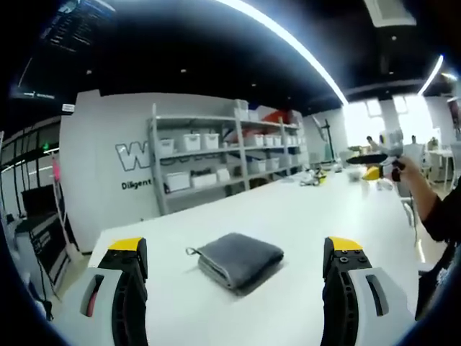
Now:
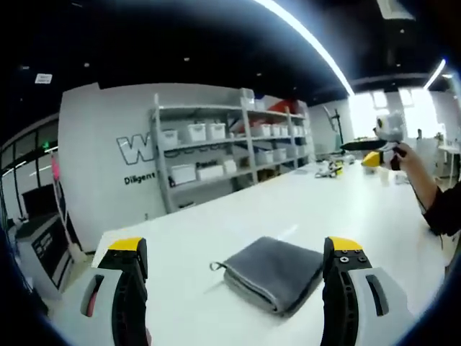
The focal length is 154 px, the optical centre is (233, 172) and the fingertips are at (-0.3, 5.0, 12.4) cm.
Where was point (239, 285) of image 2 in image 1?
[207, 267]
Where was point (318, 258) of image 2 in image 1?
[272, 248]
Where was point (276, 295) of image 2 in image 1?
[230, 273]
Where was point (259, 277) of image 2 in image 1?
[222, 259]
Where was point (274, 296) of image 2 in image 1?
[228, 273]
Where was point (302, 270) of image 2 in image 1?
[257, 257]
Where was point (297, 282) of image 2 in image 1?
[252, 266]
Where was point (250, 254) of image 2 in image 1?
[220, 243]
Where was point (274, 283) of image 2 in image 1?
[231, 265]
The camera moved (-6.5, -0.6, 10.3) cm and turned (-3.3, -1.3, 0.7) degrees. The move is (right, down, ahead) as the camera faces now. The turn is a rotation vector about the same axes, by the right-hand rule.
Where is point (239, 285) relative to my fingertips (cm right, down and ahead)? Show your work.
Match in image 1: (207, 267)
Lens distortion: too large to triangulate
Depth: about 25.2 cm
Right of the camera: about 1.3 cm
Down from the camera: about 22.7 cm
Offset = (right, down, depth) - fingertips = (1.3, 22.7, 25.2) - (-0.3, 5.0, 12.4) = (1.6, 17.7, 12.8) cm
Between the fingers? no
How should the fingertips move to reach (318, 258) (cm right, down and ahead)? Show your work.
Match in image 1: (272, 248)
Lens distortion: too large to triangulate
Depth: about 24.4 cm
Right of the camera: about 17.5 cm
Down from the camera: about 17.5 cm
Offset = (right, down, depth) - fingertips = (17.5, 17.5, 24.4) - (-0.3, 5.0, 12.4) = (17.8, 12.5, 12.0) cm
Between the fingers? no
